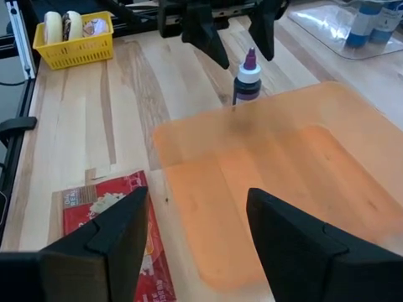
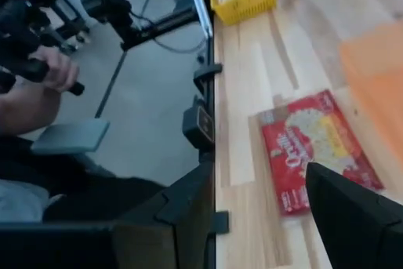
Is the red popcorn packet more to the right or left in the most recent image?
Right.
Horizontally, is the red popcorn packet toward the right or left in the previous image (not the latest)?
Left.
